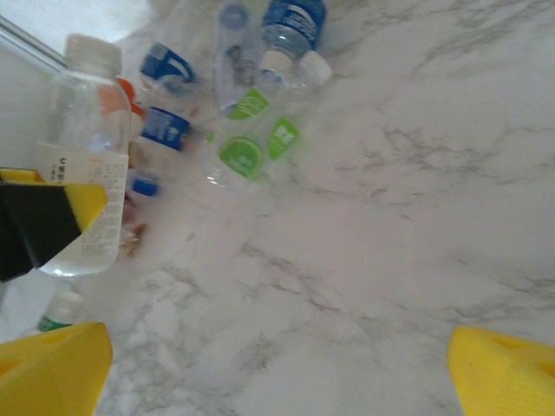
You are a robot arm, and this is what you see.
1. how far is the cap located at x=316, y=68 off the gripper centerline, left or right, in inches? Positive means right.
1.4
2. How far does the TCP still need to travel forward to reach the level of the cap located at x=316, y=68, in inches?
11.3
3. The gripper needs to line up with the bottle located at x=83, y=149; what side-to-side move does that take, in inches? Count right as positive.
-6.1
4. wrist cam: the bottle located at x=83, y=149 above or below the jaws' center line, how far
[inches] Positive means up.
0.2
5. After going 11 inches forward, am I still short of the bottle located at x=83, y=149?
No.
